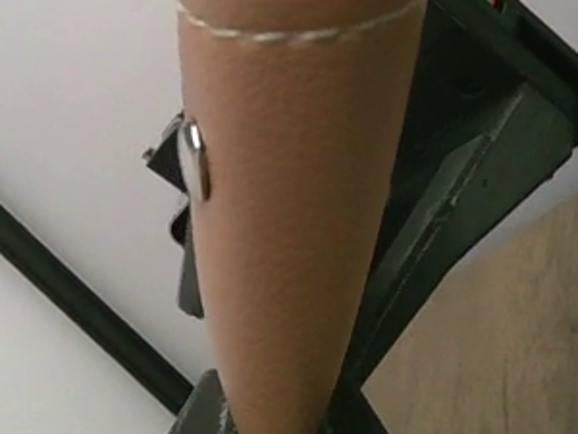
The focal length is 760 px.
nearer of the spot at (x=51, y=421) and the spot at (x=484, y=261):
spot at (x=484, y=261)
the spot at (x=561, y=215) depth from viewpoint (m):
0.620
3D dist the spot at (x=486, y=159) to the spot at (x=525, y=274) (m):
0.461
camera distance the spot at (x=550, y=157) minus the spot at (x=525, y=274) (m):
-0.427
